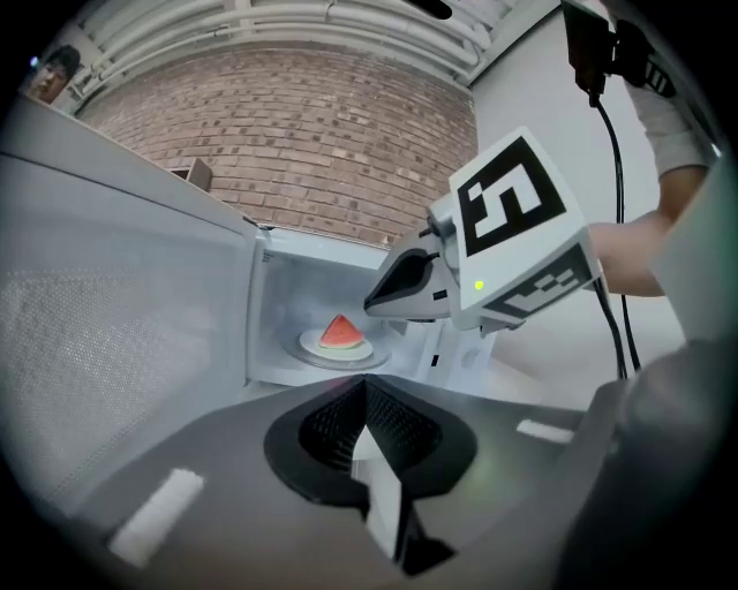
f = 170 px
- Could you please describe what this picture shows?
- A wide-angle view shows two grippers in front of an open microwave with a red wedge of food on a plate inside, a person's arm at the right and a brick wall behind.
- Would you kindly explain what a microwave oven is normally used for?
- It is normally used for heating or cooking food.
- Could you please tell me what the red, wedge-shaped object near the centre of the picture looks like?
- It looks like a slice of watermelon.
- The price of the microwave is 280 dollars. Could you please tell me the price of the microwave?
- 280 dollars.
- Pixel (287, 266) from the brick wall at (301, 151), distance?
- around 61.0 centimeters
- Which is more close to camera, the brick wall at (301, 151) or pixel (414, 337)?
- pixel (414, 337)
